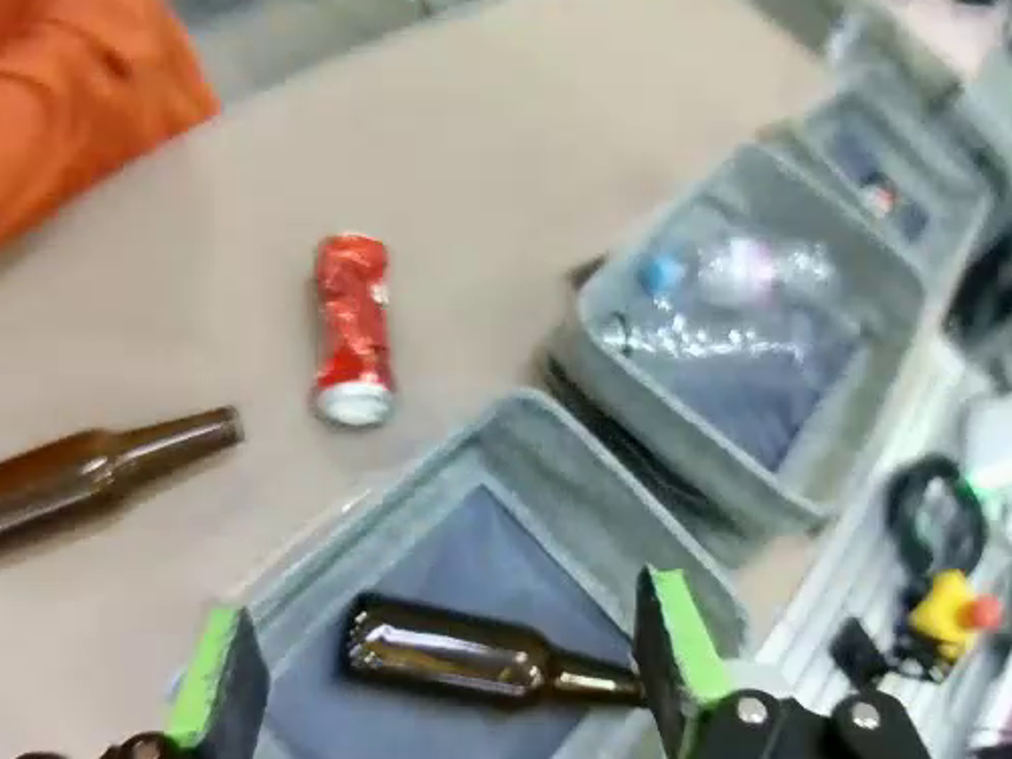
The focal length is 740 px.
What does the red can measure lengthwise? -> Roughly 5.3 inches at its longest.
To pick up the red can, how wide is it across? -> About 1.8 inches across.
